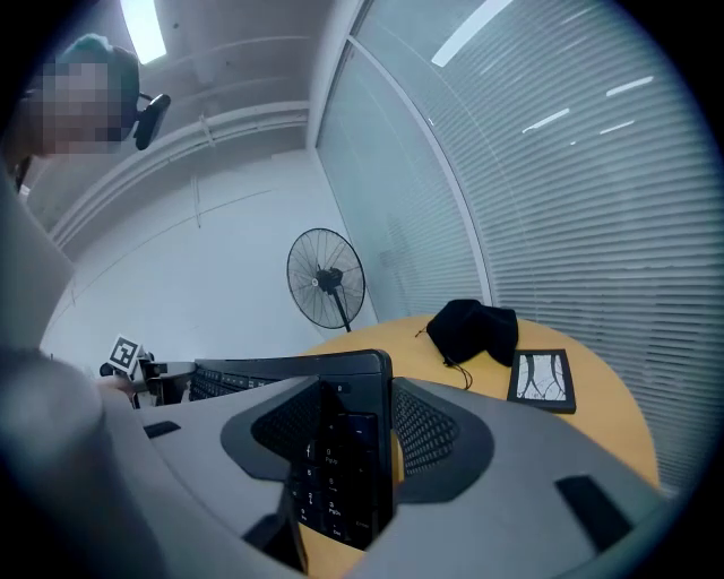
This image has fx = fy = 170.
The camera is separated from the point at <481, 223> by 436 mm.
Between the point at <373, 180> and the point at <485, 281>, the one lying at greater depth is the point at <373, 180>.
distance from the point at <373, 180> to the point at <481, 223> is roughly 605 mm
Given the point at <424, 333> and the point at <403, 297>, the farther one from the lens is the point at <403, 297>.
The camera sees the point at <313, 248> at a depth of 1199 mm.
